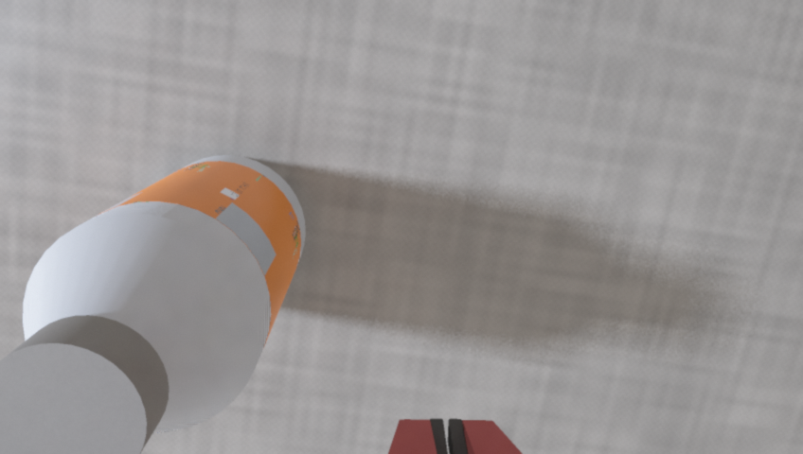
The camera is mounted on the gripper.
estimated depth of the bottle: 5in
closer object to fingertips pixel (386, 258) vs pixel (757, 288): pixel (386, 258)
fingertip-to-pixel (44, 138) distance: 8in
